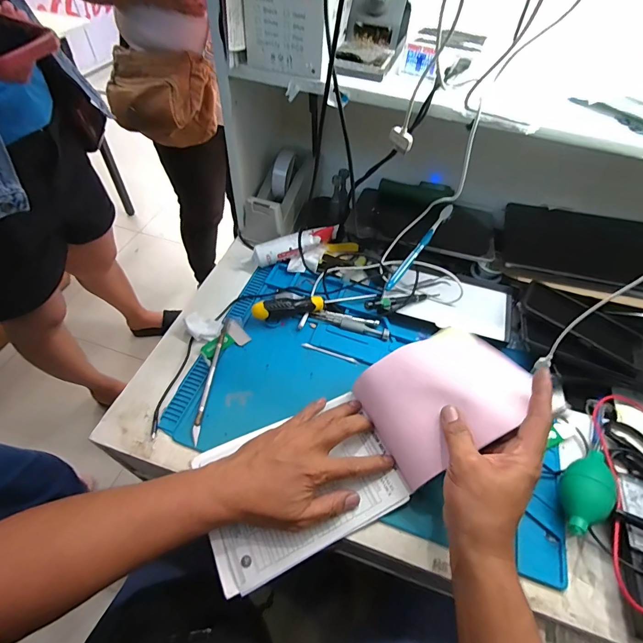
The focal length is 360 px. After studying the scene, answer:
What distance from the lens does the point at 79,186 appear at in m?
0.740

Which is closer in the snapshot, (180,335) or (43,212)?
(180,335)

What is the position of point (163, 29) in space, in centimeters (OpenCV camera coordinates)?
(-33.2, -61.6, 76.6)

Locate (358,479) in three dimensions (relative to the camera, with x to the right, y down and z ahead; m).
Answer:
(0.042, 0.178, 0.409)

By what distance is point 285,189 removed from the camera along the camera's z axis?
0.631m

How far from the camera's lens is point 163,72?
829 millimetres

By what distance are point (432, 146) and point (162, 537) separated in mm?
684

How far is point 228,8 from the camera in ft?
1.248

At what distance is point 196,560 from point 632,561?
20.34 inches

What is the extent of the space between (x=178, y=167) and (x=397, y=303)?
2.710 feet

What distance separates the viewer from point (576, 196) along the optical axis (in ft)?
2.053

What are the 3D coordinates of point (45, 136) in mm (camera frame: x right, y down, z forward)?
(-458, -307, 603)

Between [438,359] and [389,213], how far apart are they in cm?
38.4

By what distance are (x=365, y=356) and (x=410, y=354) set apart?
0.107 metres

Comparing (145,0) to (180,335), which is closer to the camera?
(180,335)

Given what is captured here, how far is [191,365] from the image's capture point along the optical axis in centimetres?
49.7

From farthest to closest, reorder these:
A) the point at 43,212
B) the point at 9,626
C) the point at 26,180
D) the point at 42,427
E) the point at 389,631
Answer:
the point at 42,427 > the point at 43,212 > the point at 26,180 > the point at 389,631 > the point at 9,626

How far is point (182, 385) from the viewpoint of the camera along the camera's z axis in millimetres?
481

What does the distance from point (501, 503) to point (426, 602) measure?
25.1 cm

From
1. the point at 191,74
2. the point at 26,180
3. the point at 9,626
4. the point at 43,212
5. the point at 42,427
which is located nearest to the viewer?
the point at 9,626

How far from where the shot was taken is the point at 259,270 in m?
0.613

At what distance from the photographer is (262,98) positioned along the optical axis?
560 millimetres

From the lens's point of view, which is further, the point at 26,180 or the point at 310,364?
the point at 26,180
